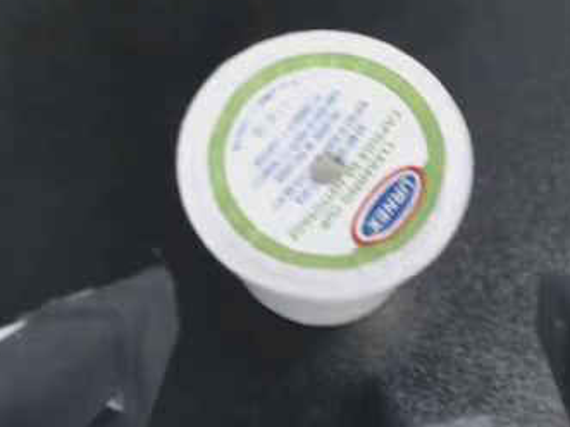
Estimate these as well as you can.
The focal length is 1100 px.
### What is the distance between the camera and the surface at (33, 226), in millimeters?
Estimated at 218 millimeters.

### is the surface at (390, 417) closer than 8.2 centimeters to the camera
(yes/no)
No.

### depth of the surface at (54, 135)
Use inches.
Looks like 9 inches.

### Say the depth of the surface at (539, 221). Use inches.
8 inches, roughly.

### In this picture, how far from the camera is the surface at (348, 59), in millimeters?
The surface at (348, 59) sits about 180 millimeters away.

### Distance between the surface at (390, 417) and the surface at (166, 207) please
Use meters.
Looks like 0.06 meters.

